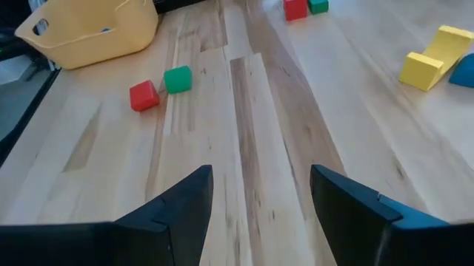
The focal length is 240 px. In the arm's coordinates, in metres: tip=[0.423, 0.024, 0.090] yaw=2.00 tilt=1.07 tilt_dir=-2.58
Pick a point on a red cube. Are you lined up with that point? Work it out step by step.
Red cube: at (144, 95)
Spot straight below the gripper: (286, 237)
Gap right in the picture ≈ -0.153 m
Gap up in the picture ≈ 0.171 m
Picture right, in the arm's axes = (cos(yaw), sin(yaw)) = (cos(2.00), sin(2.00)) = (-0.416, 0.909)
Picture up, in the arm's axes = (-sin(yaw), cos(yaw)) = (-0.909, -0.416)
Move = gap right × picture right + gap up × picture up = -0.153 × (-0.416, 0.909) + 0.171 × (-0.909, -0.416) = (-0.092, -0.210) m
Target = tip + move = (0.423, 0.024) + (-0.092, -0.210) = (0.331, -0.186) m
Length of the move = √((-0.092)² + (-0.210)²) = 0.229 m
Lined up (within 0.02 m)? 0.229 ≥ 0.02, so no
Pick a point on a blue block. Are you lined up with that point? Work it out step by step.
Blue block: at (461, 78)
Spot straight below the gripper: (286, 237)
Gap right in the picture ≈ 0.177 m
Gap up in the picture ≈ 0.126 m
Picture right, in the arm's axes = (cos(yaw), sin(yaw)) = (cos(2.00), sin(2.00)) = (-0.416, 0.909)
Picture up, in the arm's axes = (-sin(yaw), cos(yaw)) = (-0.909, -0.416)
Move = gap right × picture right + gap up × picture up = 0.177 × (-0.416, 0.909) + 0.126 × (-0.909, -0.416) = (-0.188, 0.108) m
Target = tip + move = (0.423, 0.024) + (-0.188, 0.108) = (0.235, 0.132) m
Length of the move = √((-0.188)² + 0.108²) = 0.217 m
Lined up (within 0.02 m)? 0.217 ≥ 0.02, so no
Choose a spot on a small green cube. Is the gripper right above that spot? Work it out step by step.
Small green cube: at (178, 76)
Spot straight below the gripper: (286, 237)
Gap right in the picture ≈ -0.112 m
Gap up in the picture ≈ 0.201 m
Picture right, in the arm's axes = (cos(yaw), sin(yaw)) = (cos(2.00), sin(2.00)) = (-0.416, 0.909)
Picture up, in the arm's axes = (-sin(yaw), cos(yaw)) = (-0.909, -0.416)
Move = gap right × picture right + gap up × picture up = -0.112 × (-0.416, 0.909) + 0.201 × (-0.909, -0.416) = (-0.136, -0.185) m
Target = tip + move = (0.423, 0.024) + (-0.136, -0.185) = (0.287, -0.161) m
Length of the move = √((-0.136)² + (-0.185)²) = 0.230 m
Lined up (within 0.02 m)? 0.230 ≥ 0.02, so no
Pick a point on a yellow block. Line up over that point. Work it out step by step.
Yellow block: at (426, 66)
Spot straight below the gripper: (286, 237)
Gap right in the picture ≈ 0.145 m
Gap up in the picture ≈ 0.128 m
Picture right, in the arm's axes = (cos(yaw), sin(yaw)) = (cos(2.00), sin(2.00)) = (-0.416, 0.909)
Picture up, in the arm's axes = (-sin(yaw), cos(yaw)) = (-0.909, -0.416)
Move = gap right × picture right + gap up × picture up = 0.145 × (-0.416, 0.909) + 0.128 × (-0.909, -0.416) = (-0.177, 0.079) m
Target = tip + move = (0.423, 0.024) + (-0.177, 0.079) = (0.246, 0.103) m
Length of the move = √((-0.177)² + 0.079²) = 0.194 m
Lined up to begin with (within 0.02 m)? 0.194 ≥ 0.02, so no
